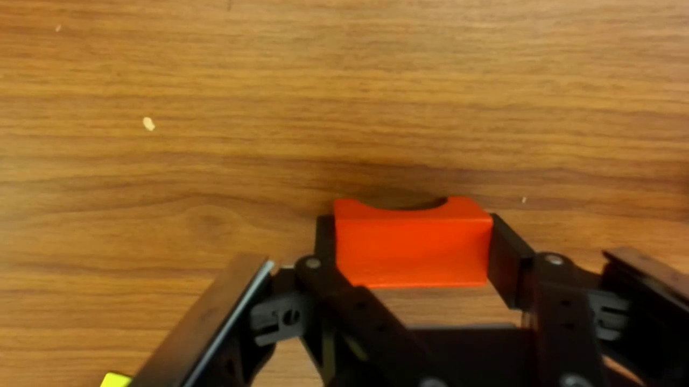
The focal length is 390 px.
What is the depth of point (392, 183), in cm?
17.9
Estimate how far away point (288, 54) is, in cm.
16.2
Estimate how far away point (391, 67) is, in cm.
16.5
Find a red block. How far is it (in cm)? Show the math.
Pixel: (413, 250)
Opposite edges: (413, 210), (414, 288)
Size in pixels = sqrt((414 - 413)^2 + (288 - 210)^2) = 78 px
Real size: about 3.1 cm
Depth = focal length * real size / size in pixels = 390 * 3.1 / 78 = 15.5 cm
